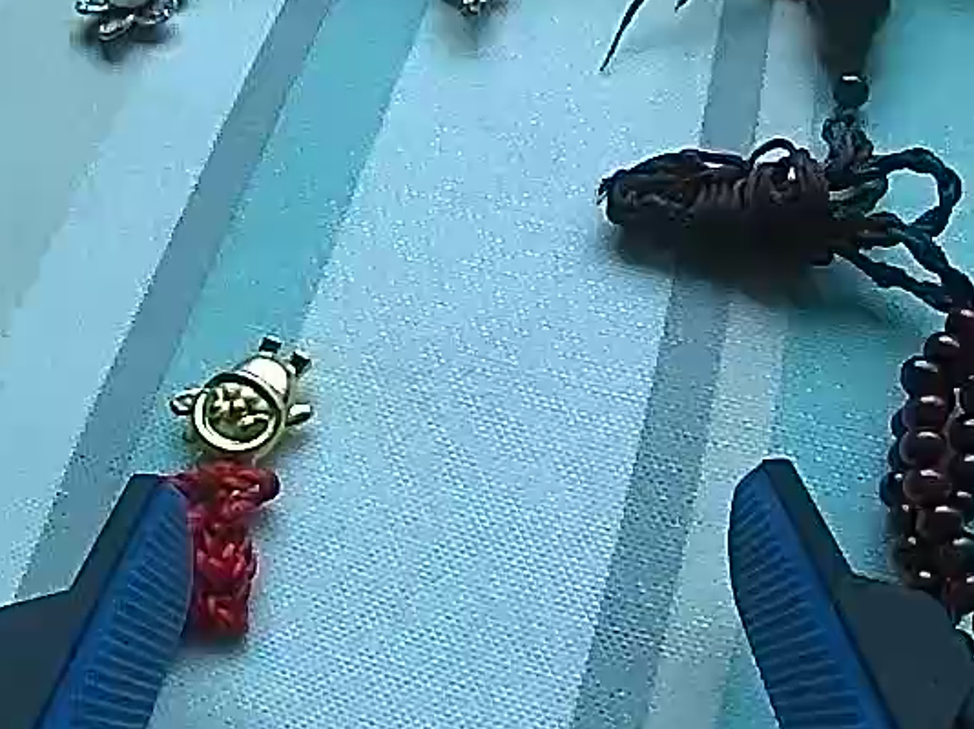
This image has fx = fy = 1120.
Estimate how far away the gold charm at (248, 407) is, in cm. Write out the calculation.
True span ≈ 1.8 cm
Edge pixels: (195, 441), (307, 370)
Span in the image = sqrt((307 - 195)^2 + (441 - 370)^2) = 133 px
Distance from the camera = focal length * true span / span in the image = 1120 * 1.8 / 133 = 15.2 cm
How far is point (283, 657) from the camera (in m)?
0.131
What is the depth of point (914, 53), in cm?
17.4
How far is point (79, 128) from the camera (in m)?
0.183
